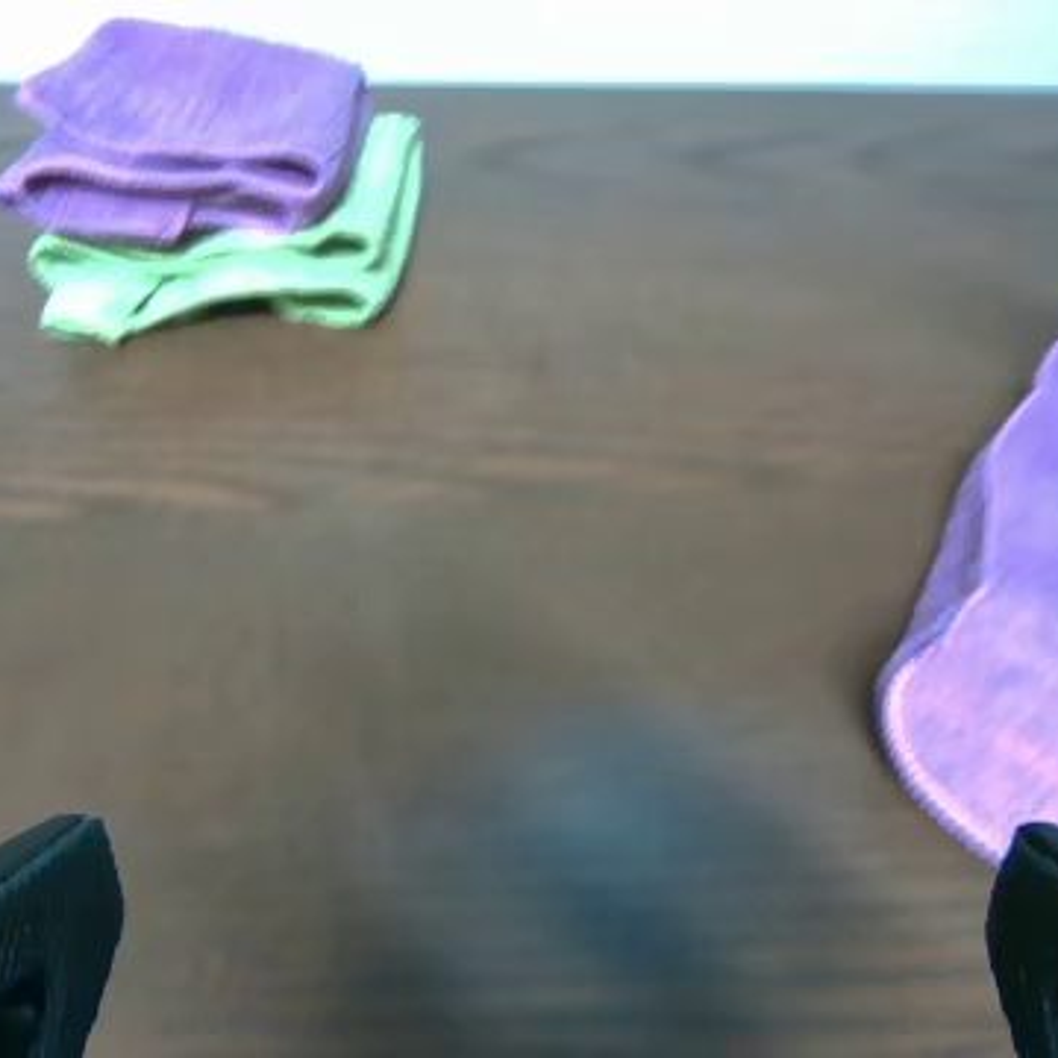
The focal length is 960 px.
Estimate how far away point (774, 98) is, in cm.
57.4
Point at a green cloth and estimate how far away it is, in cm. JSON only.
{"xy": [318, 268], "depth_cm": 37.3}
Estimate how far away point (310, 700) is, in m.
0.263
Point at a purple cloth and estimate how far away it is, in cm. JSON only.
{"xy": [201, 119], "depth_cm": 37.3}
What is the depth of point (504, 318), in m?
0.396
